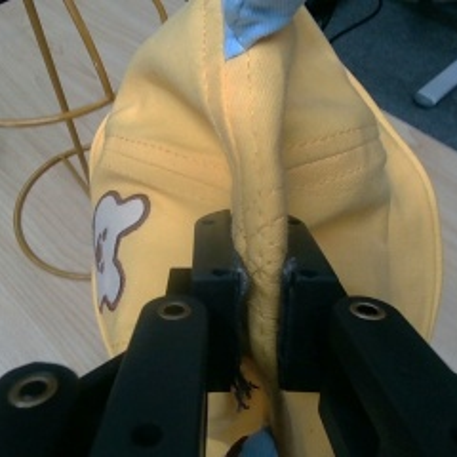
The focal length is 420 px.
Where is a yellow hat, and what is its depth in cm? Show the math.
Pixel: (254, 134)
Opposite edges: (266, 39), (266, 421)
Apparent size = 421 - 39 = 382 px
Physical size: about 8.5 cm
Depth = focal length * physical size / apparent size = 420 * 8.5 / 382 = 9.3 cm
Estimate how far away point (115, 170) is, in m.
0.14
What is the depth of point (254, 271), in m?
0.09
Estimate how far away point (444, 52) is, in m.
1.52
